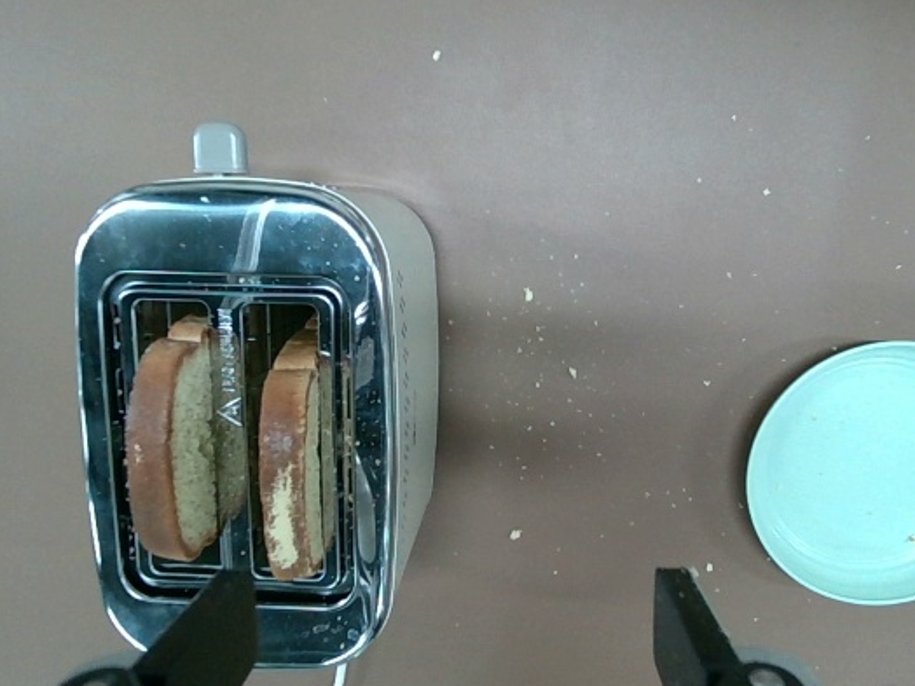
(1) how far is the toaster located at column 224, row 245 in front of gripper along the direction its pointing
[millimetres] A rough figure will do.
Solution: 148
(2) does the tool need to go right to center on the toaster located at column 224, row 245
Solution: No
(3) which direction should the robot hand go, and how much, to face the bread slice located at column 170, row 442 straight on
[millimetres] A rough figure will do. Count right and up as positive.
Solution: -126, +5
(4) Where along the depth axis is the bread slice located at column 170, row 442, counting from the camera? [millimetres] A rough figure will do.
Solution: 278
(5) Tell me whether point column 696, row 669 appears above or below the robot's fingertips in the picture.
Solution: Below
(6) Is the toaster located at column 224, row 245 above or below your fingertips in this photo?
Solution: Above
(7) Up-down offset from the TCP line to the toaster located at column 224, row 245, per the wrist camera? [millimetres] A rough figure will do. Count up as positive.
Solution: +87
